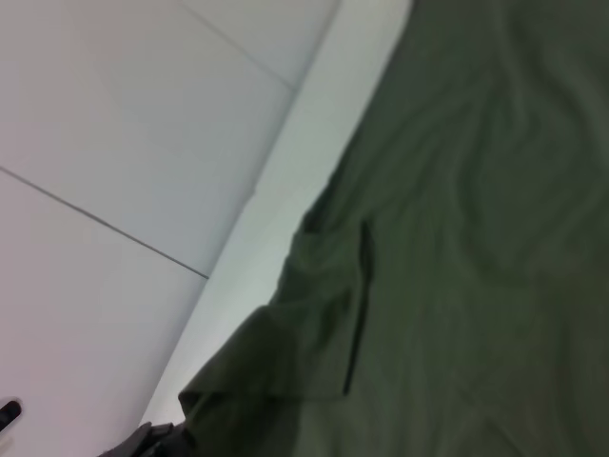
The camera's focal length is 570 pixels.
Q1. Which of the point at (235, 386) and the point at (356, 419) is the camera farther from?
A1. point at (235, 386)

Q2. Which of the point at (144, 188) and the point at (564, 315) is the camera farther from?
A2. point at (144, 188)

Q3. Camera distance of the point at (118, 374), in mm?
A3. 878

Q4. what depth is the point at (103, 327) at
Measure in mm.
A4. 872

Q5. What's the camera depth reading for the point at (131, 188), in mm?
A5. 910

